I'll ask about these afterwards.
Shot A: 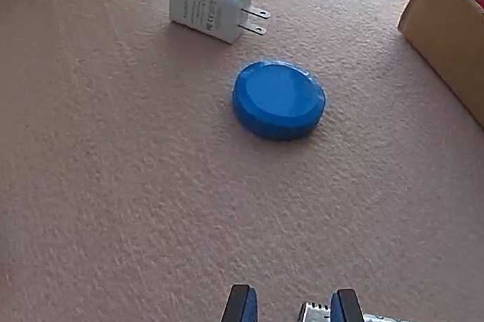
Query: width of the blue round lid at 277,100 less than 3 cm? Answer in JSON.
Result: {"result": false}
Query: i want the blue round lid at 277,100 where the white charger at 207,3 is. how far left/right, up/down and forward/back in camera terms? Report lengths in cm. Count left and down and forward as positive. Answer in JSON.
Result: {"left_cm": 4.2, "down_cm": -6.3, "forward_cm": 1.3}
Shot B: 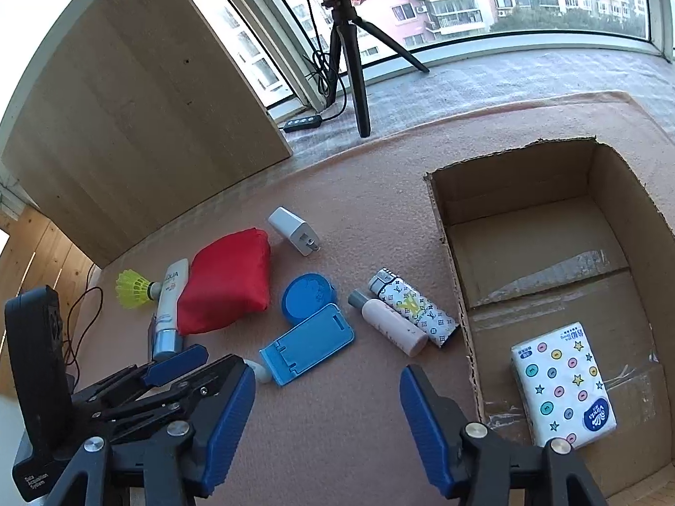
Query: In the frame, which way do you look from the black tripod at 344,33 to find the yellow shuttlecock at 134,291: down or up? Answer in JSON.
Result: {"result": "down"}
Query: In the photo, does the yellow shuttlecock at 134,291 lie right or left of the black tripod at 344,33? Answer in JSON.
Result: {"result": "left"}
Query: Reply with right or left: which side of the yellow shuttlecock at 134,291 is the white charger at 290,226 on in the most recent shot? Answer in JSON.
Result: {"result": "right"}
